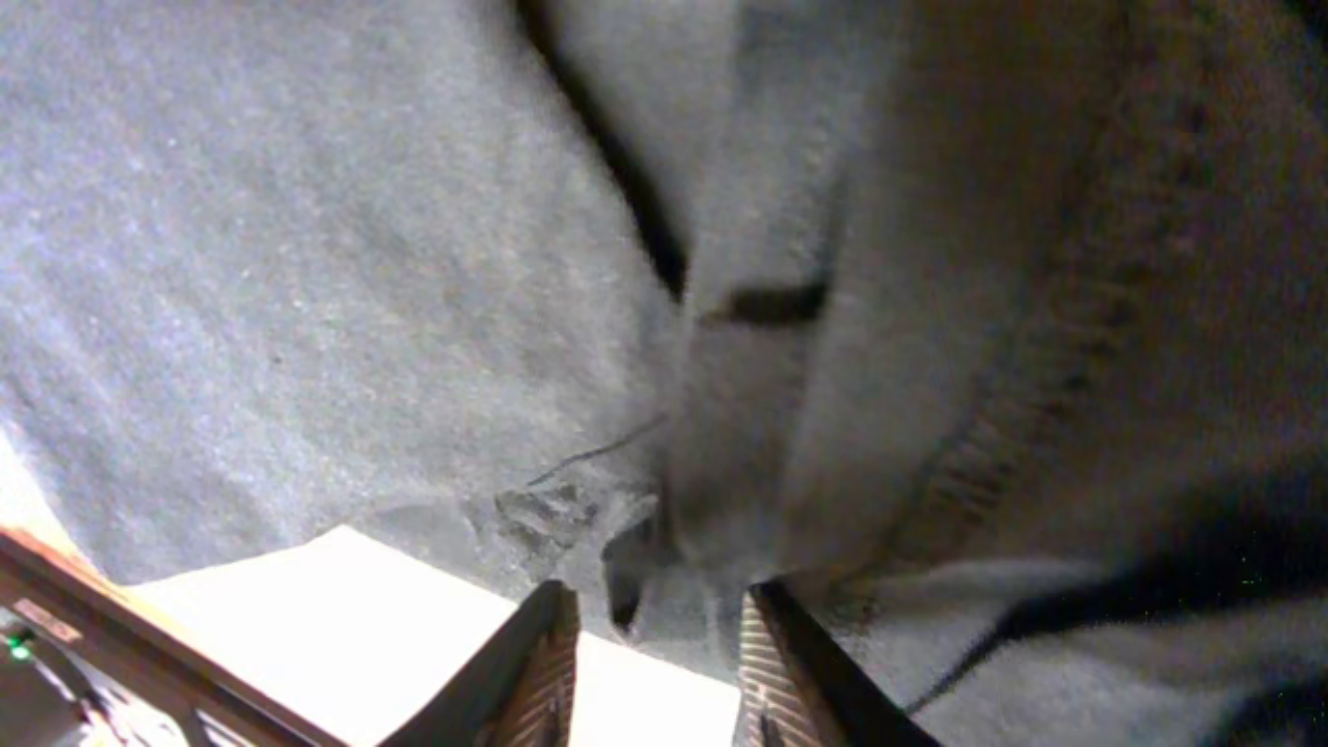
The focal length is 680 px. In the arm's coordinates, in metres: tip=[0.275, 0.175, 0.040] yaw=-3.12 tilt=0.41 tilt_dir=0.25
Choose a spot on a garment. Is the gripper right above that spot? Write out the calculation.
Garment: at (965, 384)
Going straight down, the gripper lands at: (714, 508)
Error right in the image ~ 0.033 m
Error up in the image ~ 0.031 m
Image right, in the arm's axes = (cos(yaw), sin(yaw)) = (cos(-3.12), sin(-3.12)) = (-1.000, -0.022)
Image up, in the arm's axes = (-sin(yaw), cos(yaw)) = (0.022, -1.000)
Move = error right * image right + error up * image up = 0.033 * (-1.000, -0.022) + 0.031 * (0.022, -1.000) = (-0.032, -0.032) m
New position = tip + move = (0.275, 0.175) + (-0.032, -0.032) = (0.243, 0.143) m
Length of the move = sqrt((-0.032)**2 + (-0.032)**2) = 0.045 m
Lined up (within 0.02 m)? 0.045 >= 0.02, so no
